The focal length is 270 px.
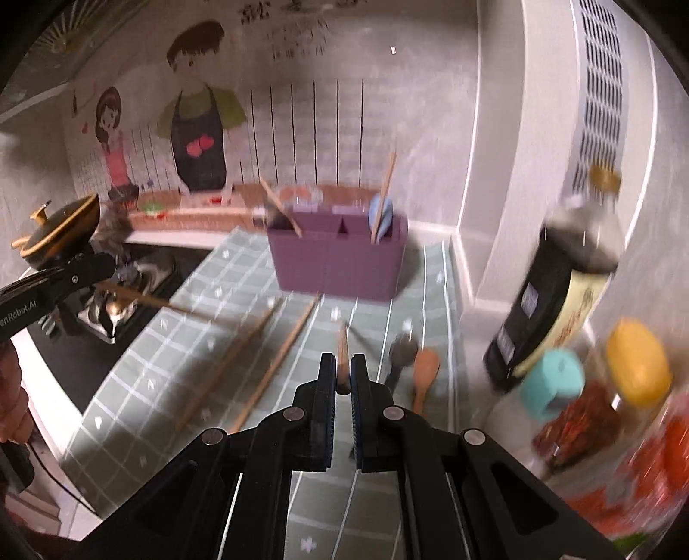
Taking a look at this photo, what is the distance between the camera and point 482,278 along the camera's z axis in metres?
0.287

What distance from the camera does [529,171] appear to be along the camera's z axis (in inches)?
7.50

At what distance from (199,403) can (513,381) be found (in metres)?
0.359

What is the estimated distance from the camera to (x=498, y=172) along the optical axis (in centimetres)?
24.0

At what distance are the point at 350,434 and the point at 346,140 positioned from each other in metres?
0.427

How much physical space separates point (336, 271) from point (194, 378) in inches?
9.29

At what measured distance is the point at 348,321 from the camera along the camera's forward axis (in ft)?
1.171

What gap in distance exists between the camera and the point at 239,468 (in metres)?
0.061

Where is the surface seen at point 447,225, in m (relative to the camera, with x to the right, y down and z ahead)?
(0.190, -0.125, 0.449)

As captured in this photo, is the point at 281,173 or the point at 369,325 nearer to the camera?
the point at 369,325

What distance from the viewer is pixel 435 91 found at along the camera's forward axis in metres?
0.304

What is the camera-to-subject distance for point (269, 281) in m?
0.427

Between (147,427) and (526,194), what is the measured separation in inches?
19.22

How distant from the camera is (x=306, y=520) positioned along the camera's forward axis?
6.65 inches

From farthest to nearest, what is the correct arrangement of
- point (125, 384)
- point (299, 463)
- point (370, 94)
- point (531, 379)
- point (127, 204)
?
point (127, 204) → point (370, 94) → point (125, 384) → point (531, 379) → point (299, 463)

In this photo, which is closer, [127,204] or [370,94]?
[370,94]

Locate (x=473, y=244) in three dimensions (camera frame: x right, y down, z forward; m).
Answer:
(0.184, -0.069, 0.339)

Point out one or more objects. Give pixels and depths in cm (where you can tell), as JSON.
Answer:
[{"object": "soy sauce bottle", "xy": [556, 297], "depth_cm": 17.3}, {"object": "jars", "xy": [637, 366]}, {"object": "green checked mat", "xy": [142, 388], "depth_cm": 25.8}]
